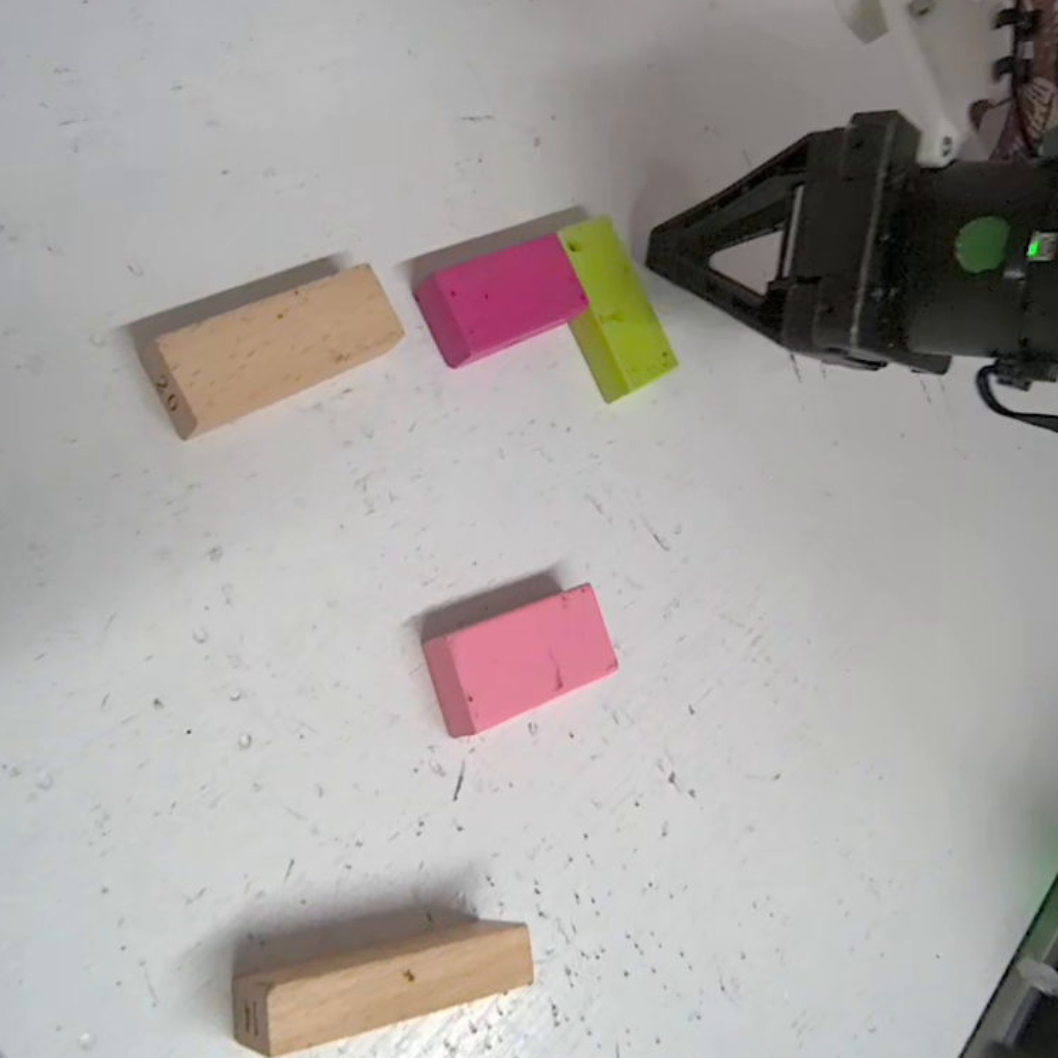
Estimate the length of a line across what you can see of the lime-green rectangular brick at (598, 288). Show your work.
Real size ≈ 6.0 cm
Endpoints: (570, 226), (642, 385)
Size in the image = √((642 - 570)² + (385 - 226)²) = 175 px
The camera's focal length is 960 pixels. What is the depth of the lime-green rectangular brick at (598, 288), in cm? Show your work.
Distance = focal length · real size / size in the image = 960 · 6.0 / 175 = 32.9 cm
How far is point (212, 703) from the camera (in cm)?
25.5
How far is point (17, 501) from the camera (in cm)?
24.1
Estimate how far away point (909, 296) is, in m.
0.304
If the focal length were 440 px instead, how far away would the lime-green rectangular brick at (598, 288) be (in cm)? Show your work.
Distance = focal length · real size / size in the image = 440 · 6.0 / 175 = 15.1 cm
